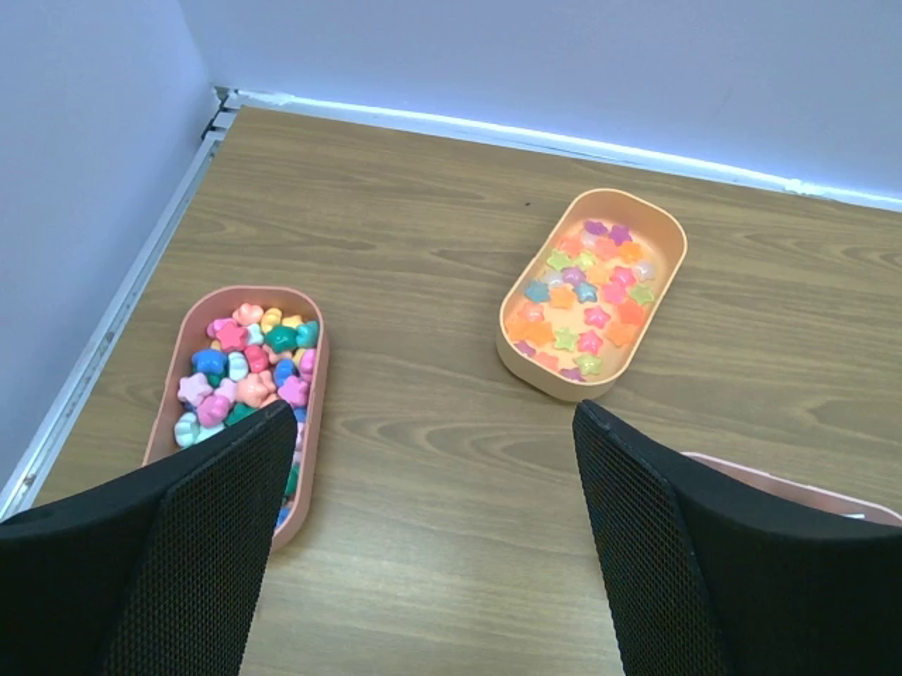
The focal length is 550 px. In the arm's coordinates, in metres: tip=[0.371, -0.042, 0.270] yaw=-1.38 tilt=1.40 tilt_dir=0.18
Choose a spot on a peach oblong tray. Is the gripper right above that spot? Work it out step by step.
Peach oblong tray: at (574, 317)
Where the gripper would land: (423, 562)
Error right in the image ~ 0.119 m
Error up in the image ~ 0.190 m
Image right, in the arm's axes = (cos(yaw), sin(yaw)) = (cos(-1.38), sin(-1.38)) = (0.190, -0.982)
Image up, in the arm's axes = (-sin(yaw), cos(yaw)) = (0.982, 0.190)
Move = error right * image right + error up * image up = 0.119 * (0.190, -0.982) + 0.190 * (0.982, 0.190) = (0.209, -0.081) m
Target = tip + move = (0.371, -0.042) + (0.209, -0.081) = (0.580, -0.123) m
Distance to move = sqrt(0.209**2 + (-0.081)**2) = 0.224 m
Lined up (within 0.02 m)? 0.224 >= 0.02, so no
